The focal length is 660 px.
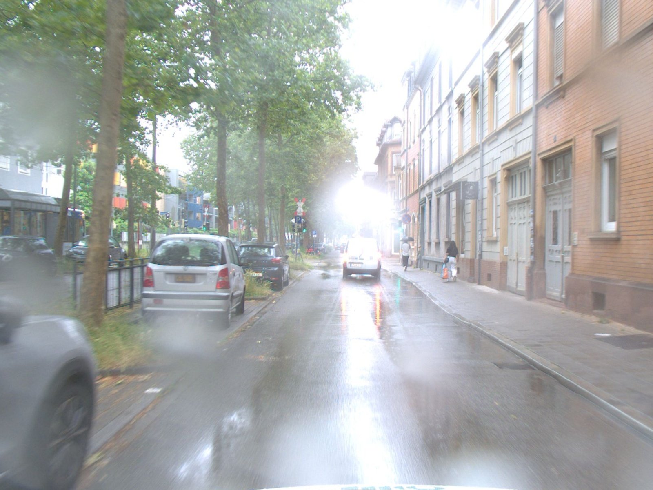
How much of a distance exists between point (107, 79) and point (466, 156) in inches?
763

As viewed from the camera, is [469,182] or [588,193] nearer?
[588,193]

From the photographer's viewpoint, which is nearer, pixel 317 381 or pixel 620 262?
pixel 317 381

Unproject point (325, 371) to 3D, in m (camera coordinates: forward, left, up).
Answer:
(7.75, 0.01, -1.42)

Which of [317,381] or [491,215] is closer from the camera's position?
[317,381]

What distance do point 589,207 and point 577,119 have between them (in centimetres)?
199

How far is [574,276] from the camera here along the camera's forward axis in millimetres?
13791

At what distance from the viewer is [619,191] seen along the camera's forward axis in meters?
11.7

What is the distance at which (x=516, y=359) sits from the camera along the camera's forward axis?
8.89 metres

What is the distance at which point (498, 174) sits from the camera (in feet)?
68.1

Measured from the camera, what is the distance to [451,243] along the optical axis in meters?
26.2

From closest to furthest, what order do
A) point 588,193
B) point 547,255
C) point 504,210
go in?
point 588,193
point 547,255
point 504,210

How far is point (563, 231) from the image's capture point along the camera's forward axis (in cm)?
1521

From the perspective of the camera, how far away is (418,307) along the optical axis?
3822 cm

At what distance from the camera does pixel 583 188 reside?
1352cm

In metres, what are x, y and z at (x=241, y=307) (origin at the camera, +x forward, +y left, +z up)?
(13.75, 1.75, -1.24)

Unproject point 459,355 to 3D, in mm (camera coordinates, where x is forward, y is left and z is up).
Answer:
(9004, -1836, -1454)

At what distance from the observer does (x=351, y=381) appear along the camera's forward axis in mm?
7400

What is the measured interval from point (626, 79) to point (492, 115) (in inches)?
417

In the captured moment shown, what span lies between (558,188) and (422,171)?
976 inches

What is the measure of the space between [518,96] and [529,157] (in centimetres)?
248

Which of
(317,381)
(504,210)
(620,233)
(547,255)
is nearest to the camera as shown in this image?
(317,381)

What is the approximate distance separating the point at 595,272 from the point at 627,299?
170cm
